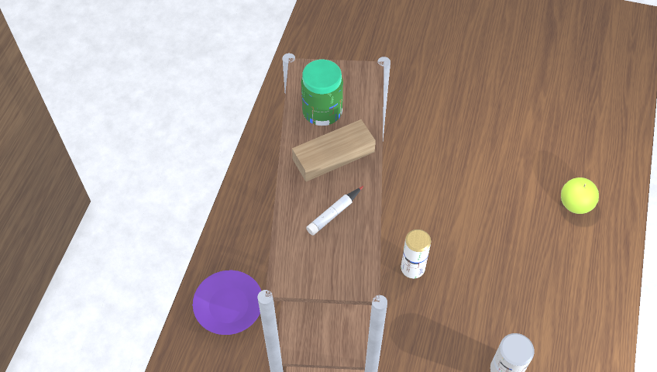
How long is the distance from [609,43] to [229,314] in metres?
1.221

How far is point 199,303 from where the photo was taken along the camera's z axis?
1762mm

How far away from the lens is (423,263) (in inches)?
69.12

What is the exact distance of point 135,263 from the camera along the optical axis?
2786 mm

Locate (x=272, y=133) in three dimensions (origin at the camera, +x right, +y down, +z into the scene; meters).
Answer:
(-0.137, -0.128, 2.018)

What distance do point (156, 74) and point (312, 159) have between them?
6.872 ft

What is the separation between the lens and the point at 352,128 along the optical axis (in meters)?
1.303

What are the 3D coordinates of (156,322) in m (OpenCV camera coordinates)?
(-0.555, 0.442, 2.671)

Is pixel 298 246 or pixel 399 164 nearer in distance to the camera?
pixel 298 246

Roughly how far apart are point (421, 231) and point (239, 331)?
1.425 ft

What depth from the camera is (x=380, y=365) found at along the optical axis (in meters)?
1.704

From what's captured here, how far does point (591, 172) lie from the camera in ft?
6.421

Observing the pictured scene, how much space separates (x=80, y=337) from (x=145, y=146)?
753mm

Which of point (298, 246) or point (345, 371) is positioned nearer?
point (298, 246)

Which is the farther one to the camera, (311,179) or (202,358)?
(202,358)

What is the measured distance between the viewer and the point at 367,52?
7.077 feet

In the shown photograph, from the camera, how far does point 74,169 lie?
2.729 metres
